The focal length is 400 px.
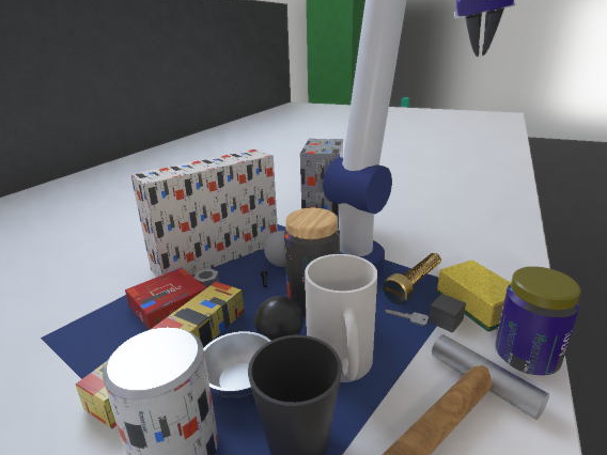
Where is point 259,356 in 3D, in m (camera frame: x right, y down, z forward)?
(-0.037, 0.109, 0.345)

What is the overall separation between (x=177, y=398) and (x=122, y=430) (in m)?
0.054

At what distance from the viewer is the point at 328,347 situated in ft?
1.141

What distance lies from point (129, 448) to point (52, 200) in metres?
0.800

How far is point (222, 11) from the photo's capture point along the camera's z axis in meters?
1.569

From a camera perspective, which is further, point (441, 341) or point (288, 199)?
point (288, 199)

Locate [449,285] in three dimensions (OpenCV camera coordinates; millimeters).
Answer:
(193, 77, 537)

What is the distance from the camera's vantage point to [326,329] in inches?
15.86

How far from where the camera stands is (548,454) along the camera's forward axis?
351mm

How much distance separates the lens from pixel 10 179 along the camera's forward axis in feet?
3.190

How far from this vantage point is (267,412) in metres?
0.311

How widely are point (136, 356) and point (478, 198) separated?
77.8 cm

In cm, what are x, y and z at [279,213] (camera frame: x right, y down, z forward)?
(-4.9, -3.0, 83.4)

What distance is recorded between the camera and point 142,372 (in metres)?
0.301

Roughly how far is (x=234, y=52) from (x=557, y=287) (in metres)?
1.602

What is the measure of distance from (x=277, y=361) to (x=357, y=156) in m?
0.293

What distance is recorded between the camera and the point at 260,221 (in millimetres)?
672

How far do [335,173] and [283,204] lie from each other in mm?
329

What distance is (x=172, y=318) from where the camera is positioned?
1.557 ft
